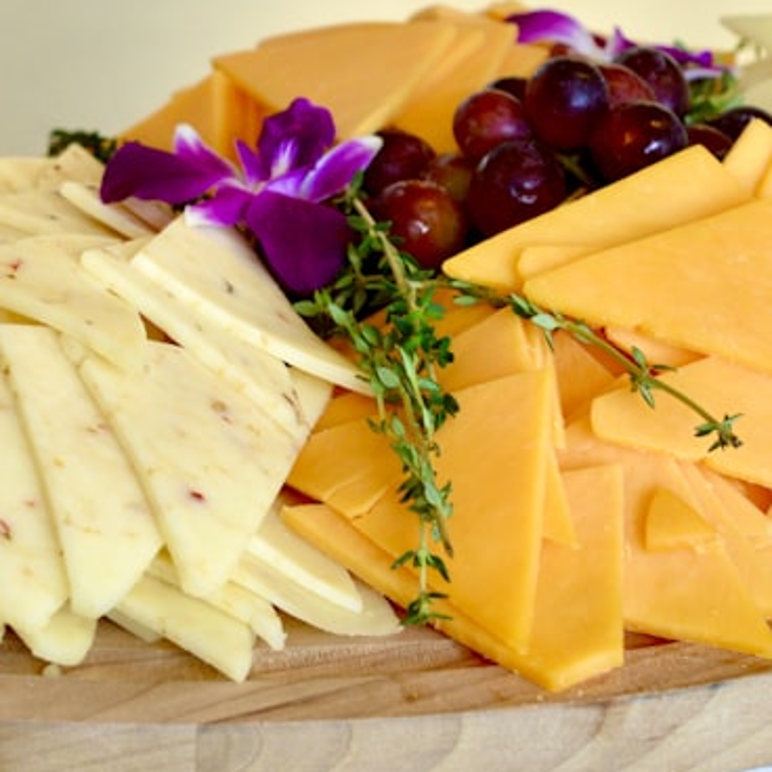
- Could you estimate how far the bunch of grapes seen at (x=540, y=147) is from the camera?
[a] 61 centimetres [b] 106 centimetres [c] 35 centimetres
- a
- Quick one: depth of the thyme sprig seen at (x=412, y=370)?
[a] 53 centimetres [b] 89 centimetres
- a
